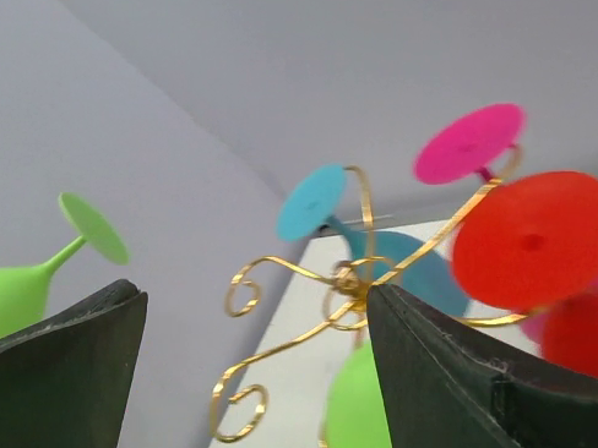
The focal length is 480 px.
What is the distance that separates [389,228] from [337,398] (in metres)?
0.69

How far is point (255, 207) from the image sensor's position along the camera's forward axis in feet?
3.24

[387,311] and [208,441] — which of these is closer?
[387,311]

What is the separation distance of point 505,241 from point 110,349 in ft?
0.60

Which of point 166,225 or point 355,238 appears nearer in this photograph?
point 355,238

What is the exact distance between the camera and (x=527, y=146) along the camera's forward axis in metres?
0.66

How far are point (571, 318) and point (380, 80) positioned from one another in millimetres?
484

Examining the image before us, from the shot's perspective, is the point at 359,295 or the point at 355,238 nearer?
the point at 359,295

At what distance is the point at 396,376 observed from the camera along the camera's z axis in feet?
0.40

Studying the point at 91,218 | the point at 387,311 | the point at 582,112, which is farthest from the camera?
the point at 582,112

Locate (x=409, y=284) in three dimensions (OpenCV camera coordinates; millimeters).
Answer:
(90, 50, 399)

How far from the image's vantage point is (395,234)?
1.377 feet

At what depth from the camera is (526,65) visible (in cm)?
56.6

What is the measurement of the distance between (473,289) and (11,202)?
2.295 feet

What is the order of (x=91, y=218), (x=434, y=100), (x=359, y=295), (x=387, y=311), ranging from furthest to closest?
(x=434, y=100) → (x=91, y=218) → (x=359, y=295) → (x=387, y=311)

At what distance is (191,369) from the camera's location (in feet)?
2.83

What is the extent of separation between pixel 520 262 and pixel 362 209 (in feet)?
2.43

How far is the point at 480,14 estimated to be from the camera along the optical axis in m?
0.54

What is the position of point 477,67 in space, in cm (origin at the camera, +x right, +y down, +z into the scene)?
(21.3, -18.7, 59.3)

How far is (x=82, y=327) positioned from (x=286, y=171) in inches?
33.85

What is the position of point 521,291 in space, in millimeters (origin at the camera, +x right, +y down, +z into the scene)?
(93, 29, 207)

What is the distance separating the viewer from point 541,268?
0.21m

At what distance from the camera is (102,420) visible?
10.7cm
